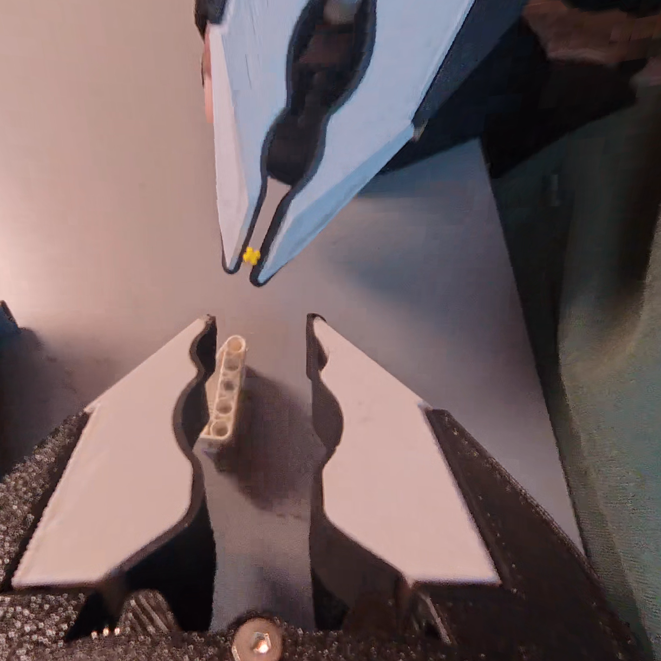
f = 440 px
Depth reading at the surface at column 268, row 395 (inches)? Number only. 6.9
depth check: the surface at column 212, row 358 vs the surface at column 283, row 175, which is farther surface at column 283, row 175
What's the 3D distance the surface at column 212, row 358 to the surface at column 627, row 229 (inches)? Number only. 6.7
